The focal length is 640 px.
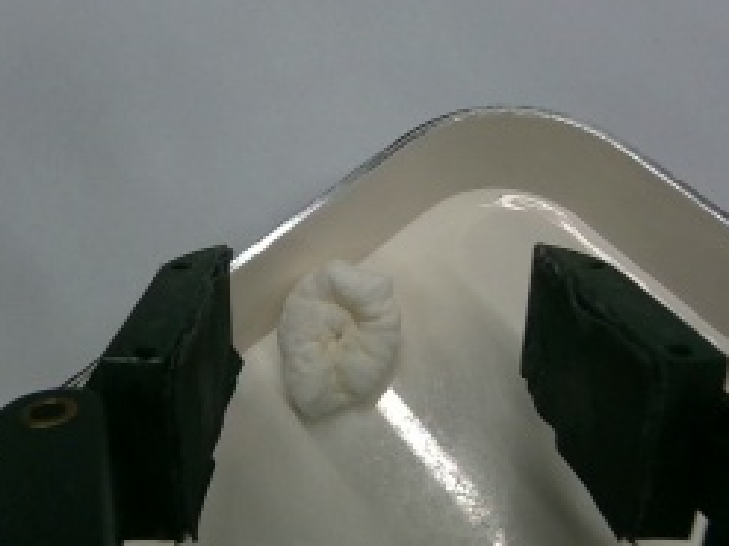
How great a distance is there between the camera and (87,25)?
17.1 centimetres

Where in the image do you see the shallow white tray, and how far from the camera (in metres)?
(641,216), 0.124 metres

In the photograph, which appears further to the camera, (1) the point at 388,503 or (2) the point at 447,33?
(2) the point at 447,33

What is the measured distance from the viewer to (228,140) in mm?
151

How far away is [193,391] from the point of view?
0.073 metres

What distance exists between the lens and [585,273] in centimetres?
8.7

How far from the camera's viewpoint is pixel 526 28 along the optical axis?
0.537ft

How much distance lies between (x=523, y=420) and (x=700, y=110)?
0.282ft

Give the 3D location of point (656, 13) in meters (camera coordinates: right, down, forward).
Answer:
(0.074, -0.066, 0.164)

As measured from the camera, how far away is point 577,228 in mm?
133

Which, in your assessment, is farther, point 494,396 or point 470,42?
point 470,42

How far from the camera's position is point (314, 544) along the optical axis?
10.9 centimetres

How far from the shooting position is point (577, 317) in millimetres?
81

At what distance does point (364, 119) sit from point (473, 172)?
0.032 metres

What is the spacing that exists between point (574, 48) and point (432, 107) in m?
0.040

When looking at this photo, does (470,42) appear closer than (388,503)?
No

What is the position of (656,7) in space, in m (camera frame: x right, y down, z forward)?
(0.074, -0.068, 0.165)

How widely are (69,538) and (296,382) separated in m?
0.066
